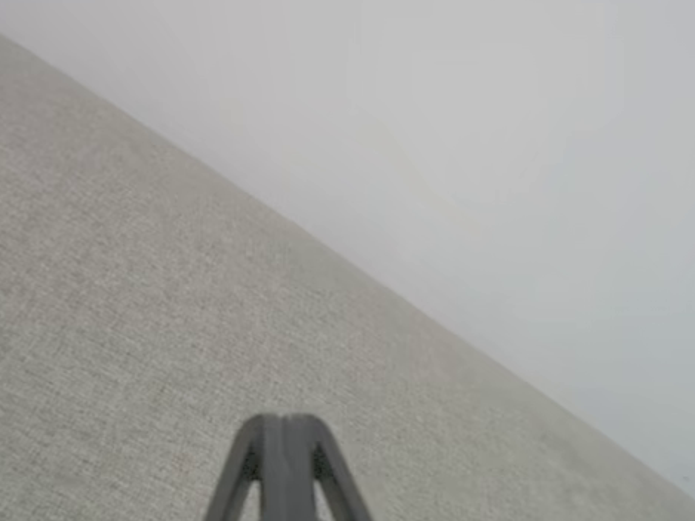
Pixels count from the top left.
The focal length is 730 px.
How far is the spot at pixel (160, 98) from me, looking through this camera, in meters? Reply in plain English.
Seen from the camera, the spot at pixel (160, 98) lies at a depth of 0.645 meters.
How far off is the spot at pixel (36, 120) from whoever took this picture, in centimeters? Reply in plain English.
The camera is separated from the spot at pixel (36, 120) by 38.7 centimeters.
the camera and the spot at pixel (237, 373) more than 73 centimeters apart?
no
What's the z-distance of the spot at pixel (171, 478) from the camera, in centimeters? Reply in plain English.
The range from the camera to the spot at pixel (171, 478) is 24.1 centimeters.
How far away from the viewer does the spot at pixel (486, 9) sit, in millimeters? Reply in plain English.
The spot at pixel (486, 9) is at a depth of 611 millimeters.
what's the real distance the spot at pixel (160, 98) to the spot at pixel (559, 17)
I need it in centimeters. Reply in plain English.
The distance from the spot at pixel (160, 98) to the spot at pixel (559, 17) is 33.9 centimeters.
